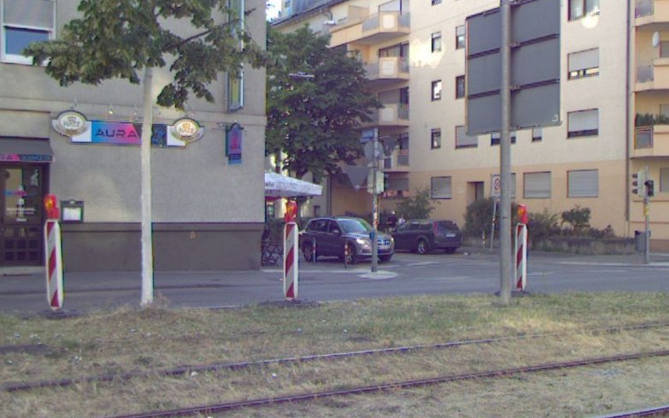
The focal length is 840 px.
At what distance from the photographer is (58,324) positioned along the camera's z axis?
9207mm

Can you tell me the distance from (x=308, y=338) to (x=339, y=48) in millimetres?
42227

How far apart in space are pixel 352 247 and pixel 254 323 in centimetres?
2102

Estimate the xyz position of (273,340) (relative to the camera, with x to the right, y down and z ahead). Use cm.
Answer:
(-62, 130, 858)

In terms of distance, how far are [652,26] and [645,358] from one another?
33.4 metres

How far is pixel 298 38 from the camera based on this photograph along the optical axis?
48560 millimetres

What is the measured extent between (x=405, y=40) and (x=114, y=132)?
112 ft

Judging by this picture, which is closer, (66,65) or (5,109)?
(66,65)

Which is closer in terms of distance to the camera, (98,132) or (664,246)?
(98,132)

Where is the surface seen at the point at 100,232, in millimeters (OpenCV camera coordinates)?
(-5644, 533, 20172)

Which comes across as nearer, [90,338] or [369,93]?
[90,338]

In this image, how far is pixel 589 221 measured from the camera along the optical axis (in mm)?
39500

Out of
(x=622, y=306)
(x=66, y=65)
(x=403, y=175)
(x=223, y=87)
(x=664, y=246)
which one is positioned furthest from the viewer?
(x=403, y=175)

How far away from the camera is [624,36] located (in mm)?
37844

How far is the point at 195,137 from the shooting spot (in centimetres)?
2138

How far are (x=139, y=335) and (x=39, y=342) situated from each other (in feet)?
3.18

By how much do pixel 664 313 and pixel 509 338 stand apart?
3221 mm

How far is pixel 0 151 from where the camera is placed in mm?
18339

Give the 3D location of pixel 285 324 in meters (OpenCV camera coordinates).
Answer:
(-0.55, 1.23, 9.34)

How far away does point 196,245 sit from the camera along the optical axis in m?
21.5

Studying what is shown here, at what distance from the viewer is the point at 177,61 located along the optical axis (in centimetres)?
967

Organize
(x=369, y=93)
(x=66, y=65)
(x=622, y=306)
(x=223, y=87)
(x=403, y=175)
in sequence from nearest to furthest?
(x=66, y=65)
(x=622, y=306)
(x=223, y=87)
(x=369, y=93)
(x=403, y=175)

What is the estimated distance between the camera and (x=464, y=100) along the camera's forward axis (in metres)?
13.1
